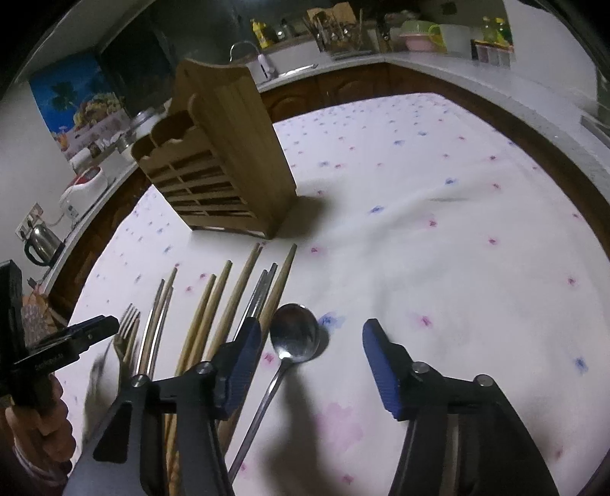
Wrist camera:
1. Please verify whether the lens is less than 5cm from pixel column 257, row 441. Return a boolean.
false
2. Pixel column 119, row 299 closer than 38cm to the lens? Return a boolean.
true
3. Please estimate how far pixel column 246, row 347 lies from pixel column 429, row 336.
About 9.6cm, straight-line.
